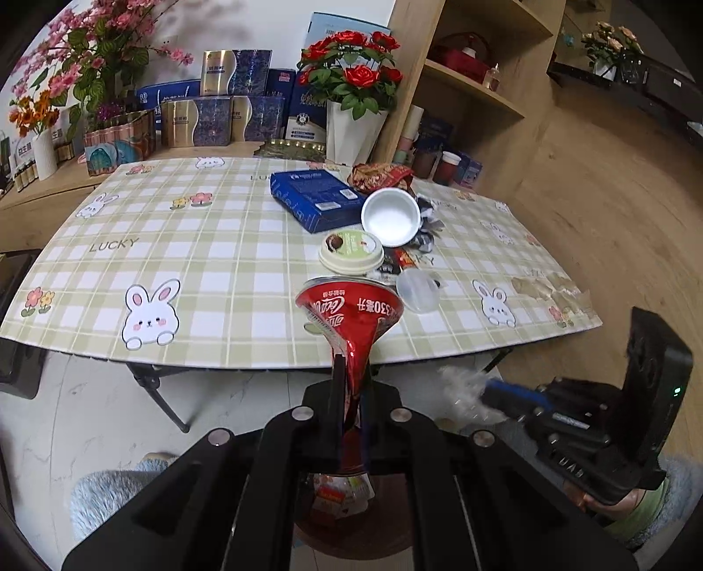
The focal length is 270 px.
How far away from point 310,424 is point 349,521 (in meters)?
0.58

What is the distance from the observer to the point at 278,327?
0.27 metres

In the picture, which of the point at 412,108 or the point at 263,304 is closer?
the point at 263,304

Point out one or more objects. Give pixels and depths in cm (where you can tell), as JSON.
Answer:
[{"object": "clear lid", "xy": [417, 290]}, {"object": "blue box", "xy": [316, 198], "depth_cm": 40.0}, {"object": "tipped white paper cup", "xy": [389, 218], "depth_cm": 41.1}, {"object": "red snack bag", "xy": [379, 176], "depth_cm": 42.2}, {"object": "brown bin", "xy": [386, 540]}, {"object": "checked table", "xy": [197, 272], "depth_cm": 29.3}]

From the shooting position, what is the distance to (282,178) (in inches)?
16.62

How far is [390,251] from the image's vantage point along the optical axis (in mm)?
396

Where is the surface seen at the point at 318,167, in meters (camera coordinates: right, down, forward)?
(-0.076, -0.301, 0.603)

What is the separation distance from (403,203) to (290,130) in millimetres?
660

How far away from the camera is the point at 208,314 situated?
0.850 ft

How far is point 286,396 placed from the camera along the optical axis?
70.0 cm

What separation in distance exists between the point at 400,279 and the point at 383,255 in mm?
42

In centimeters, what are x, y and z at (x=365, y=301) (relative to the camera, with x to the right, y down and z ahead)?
(0.7, 0.4, 11.1)

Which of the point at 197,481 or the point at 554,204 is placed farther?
the point at 554,204

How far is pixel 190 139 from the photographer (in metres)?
0.65

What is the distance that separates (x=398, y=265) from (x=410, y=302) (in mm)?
66

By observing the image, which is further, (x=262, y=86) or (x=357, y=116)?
(x=262, y=86)

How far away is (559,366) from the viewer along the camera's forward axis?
66.0 cm

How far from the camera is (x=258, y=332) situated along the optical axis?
0.855 ft
